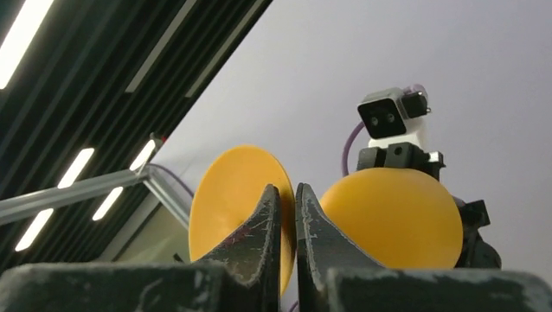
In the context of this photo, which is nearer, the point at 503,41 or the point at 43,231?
the point at 503,41

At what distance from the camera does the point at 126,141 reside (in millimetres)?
3148

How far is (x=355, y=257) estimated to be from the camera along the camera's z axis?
0.08 meters

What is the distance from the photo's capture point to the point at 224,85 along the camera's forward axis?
907 mm

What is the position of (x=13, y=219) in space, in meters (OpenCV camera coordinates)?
(-0.470, 0.114, 0.706)

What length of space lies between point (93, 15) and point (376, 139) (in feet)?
6.62

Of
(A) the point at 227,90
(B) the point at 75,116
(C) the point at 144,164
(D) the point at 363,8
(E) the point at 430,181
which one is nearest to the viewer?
(E) the point at 430,181

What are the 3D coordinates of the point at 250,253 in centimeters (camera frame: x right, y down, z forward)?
(-0.5, 2.1, 8.1)

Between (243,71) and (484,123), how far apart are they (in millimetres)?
533

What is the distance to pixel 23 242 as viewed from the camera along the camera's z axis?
3.23 metres

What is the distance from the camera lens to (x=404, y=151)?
12.20 inches

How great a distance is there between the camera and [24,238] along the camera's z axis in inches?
125.83

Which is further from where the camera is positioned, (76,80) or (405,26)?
(76,80)

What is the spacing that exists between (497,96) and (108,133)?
108.42 inches

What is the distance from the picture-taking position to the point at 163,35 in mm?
2461

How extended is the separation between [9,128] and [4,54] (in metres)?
0.53

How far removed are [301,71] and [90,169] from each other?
2740mm

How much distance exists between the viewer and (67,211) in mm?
3423

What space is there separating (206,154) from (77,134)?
80.32 inches

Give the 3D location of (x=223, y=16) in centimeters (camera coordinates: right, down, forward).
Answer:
(-38.5, -103.5, 276.5)

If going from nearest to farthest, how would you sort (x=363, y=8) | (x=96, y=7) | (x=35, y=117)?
1. (x=363, y=8)
2. (x=96, y=7)
3. (x=35, y=117)

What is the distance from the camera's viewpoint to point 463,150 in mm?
721

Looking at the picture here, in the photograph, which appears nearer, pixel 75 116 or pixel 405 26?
pixel 405 26
